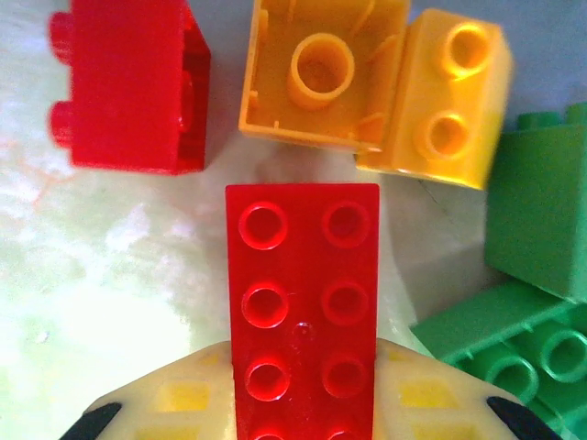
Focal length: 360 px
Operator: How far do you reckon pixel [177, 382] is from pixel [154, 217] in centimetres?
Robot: 4.4 cm
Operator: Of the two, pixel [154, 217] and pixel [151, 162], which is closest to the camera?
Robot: pixel [151, 162]
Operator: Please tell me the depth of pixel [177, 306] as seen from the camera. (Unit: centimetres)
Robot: 10.1 cm
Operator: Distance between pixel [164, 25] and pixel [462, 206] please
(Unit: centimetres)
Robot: 8.8 cm
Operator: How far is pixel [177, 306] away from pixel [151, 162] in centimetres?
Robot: 5.1 cm
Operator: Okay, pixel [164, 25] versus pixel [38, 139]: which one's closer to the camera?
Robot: pixel [164, 25]
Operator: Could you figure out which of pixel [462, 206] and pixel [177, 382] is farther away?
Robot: pixel [462, 206]
